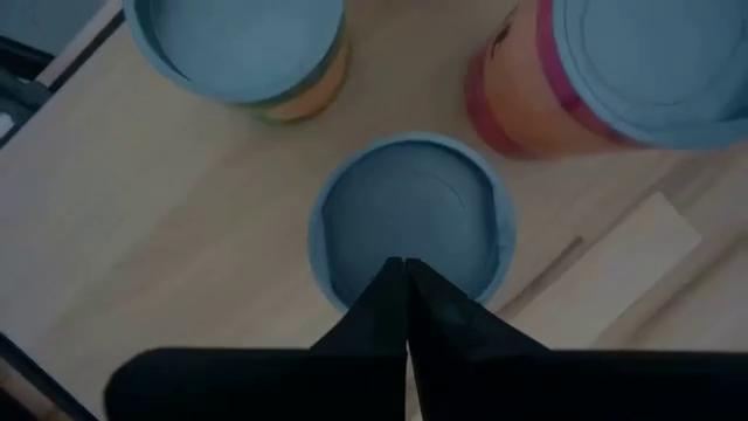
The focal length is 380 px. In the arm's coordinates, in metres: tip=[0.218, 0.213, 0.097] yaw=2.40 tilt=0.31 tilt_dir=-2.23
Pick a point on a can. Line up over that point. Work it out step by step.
Can: pixel (408, 222)
Spot straight below the gripper: (402, 250)
Error right in the image: about -0.001 m
Error up in the image: about 0.016 m
Image right, in the arm's axes = (cos(yaw), sin(yaw)) = (cos(2.40), sin(2.40)) = (-0.737, 0.675)
Image up, in the arm's axes = (-sin(yaw), cos(yaw)) = (-0.675, -0.737)
Move = error right * image right + error up * image up = -0.001 * (-0.737, 0.675) + 0.016 * (-0.675, -0.737) = (-0.010, -0.012) m
Goal = tip + move = (0.218, 0.213) + (-0.010, -0.012) = (0.208, 0.201) m
Distance to move = sqrt((-0.010)^2 + (-0.012)^2) = 0.016 m
Already lined up (within 0.02 m)? 0.016 < 0.02, so yes
